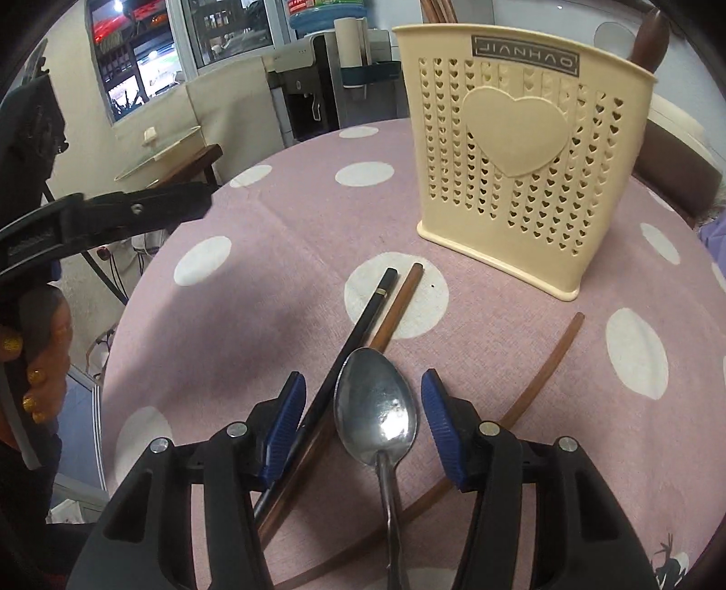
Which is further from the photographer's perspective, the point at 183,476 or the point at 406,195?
the point at 406,195

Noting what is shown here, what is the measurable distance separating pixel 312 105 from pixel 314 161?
2.031ft

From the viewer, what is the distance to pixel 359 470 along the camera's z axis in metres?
0.11

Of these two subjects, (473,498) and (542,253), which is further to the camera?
(542,253)

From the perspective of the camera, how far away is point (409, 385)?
13.6 centimetres

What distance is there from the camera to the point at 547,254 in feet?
0.45

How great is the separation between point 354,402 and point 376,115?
3.111 ft

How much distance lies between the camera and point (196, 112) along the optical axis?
67.2 cm

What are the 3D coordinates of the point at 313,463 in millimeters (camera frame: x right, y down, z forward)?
(-24, 75, 116)

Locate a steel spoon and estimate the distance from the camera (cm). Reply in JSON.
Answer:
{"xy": [377, 415], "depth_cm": 11.7}

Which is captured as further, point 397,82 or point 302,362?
point 397,82

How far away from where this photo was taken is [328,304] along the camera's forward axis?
0.586 ft

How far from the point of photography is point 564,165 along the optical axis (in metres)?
0.09

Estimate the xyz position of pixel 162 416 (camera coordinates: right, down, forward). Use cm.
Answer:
(-13.3, 7.3, 13.7)

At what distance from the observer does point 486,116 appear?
10.3cm

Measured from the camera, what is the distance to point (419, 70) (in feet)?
0.34

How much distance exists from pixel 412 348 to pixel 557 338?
0.09 meters

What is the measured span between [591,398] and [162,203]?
0.23 m
